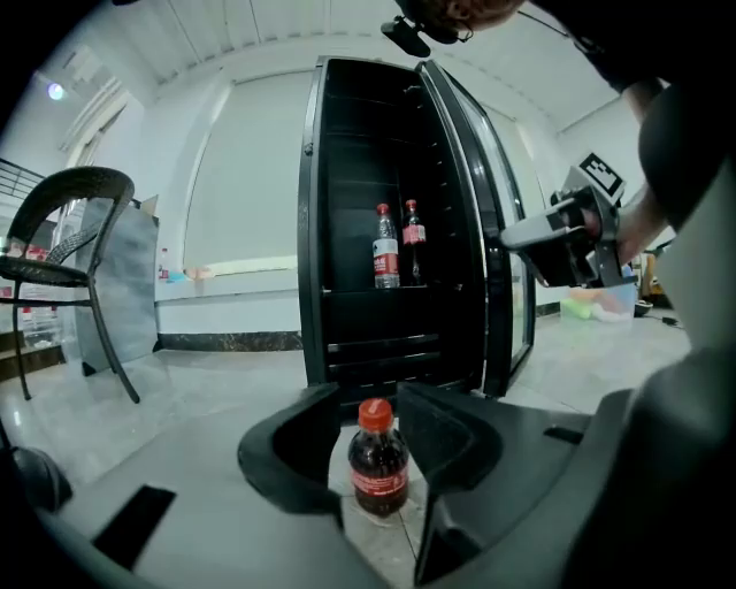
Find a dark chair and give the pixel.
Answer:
[69, 253]

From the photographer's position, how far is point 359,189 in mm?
620

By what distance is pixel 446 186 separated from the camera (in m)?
0.390

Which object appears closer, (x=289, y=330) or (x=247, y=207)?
(x=289, y=330)

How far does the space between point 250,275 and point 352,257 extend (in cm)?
56.8

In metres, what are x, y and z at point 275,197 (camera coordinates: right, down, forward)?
(-0.614, -0.659, 1.003)

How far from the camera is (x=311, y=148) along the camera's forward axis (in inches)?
10.96

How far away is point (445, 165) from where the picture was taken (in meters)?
0.376

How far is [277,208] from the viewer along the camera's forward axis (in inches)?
39.70

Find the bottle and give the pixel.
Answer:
(378, 467)

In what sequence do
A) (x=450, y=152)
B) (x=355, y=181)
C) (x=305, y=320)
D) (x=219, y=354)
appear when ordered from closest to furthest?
(x=305, y=320) < (x=450, y=152) < (x=355, y=181) < (x=219, y=354)

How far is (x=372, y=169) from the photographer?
62.7 cm

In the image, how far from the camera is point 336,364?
34.0cm

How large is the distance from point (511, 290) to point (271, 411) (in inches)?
23.38

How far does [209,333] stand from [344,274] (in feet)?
2.843

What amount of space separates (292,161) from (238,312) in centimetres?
108.3

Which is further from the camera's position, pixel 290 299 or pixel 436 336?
pixel 290 299

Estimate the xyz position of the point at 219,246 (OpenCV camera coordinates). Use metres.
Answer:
(-1.005, -0.327, 0.951)

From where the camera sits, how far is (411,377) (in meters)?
0.374
